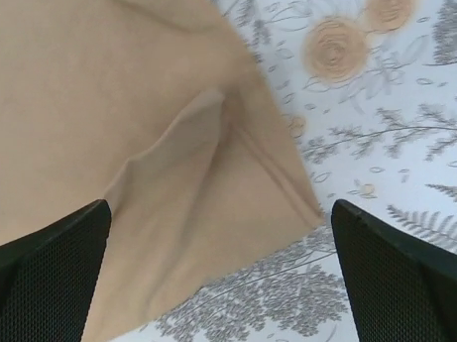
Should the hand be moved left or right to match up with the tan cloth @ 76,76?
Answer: left
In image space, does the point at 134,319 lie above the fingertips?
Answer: no
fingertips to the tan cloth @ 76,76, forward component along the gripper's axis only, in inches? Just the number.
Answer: 4.7
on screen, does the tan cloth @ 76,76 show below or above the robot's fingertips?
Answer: above
